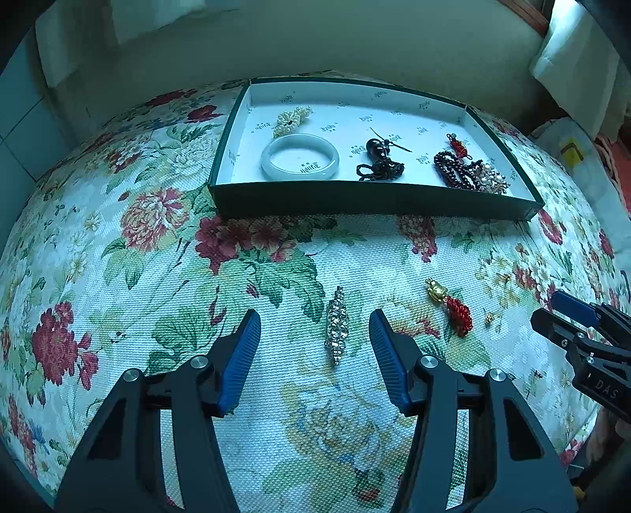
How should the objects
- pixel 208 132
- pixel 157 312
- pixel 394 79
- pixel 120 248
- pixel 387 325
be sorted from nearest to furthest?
pixel 387 325 → pixel 157 312 → pixel 120 248 → pixel 208 132 → pixel 394 79

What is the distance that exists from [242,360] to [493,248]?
219 mm

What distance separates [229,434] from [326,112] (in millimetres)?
325

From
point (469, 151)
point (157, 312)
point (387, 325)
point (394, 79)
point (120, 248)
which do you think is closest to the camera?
point (387, 325)

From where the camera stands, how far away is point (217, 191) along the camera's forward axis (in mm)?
145

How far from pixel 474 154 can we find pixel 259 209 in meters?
0.286

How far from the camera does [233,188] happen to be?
14.4 cm

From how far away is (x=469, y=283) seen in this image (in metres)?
0.160

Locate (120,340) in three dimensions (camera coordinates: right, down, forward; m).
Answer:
(-0.134, 0.059, 0.120)

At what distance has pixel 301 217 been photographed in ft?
0.587

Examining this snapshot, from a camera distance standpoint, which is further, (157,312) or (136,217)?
(136,217)

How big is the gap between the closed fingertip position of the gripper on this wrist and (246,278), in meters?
0.053

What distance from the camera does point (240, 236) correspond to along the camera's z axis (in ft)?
0.549

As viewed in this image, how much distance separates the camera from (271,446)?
10.1cm

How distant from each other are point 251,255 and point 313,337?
0.068 metres

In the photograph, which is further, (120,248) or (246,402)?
(120,248)

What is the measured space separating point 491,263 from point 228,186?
217 mm

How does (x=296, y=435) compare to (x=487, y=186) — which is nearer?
(x=296, y=435)

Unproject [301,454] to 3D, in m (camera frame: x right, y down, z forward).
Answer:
(-0.008, 0.110, 0.100)

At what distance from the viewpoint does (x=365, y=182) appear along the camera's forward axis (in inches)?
5.92

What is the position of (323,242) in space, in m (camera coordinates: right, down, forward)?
(0.006, -0.008, 0.169)

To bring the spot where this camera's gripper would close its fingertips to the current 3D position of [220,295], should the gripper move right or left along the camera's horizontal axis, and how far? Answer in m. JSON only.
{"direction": "left", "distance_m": 0.060}

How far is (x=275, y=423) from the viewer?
0.109 meters

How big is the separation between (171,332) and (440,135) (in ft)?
1.183

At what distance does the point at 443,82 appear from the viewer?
435mm

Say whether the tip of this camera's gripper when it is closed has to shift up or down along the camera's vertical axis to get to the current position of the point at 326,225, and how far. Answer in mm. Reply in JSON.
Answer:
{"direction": "up", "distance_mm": 56}

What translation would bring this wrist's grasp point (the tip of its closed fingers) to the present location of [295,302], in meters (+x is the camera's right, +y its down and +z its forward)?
(-0.012, -0.006, 0.016)
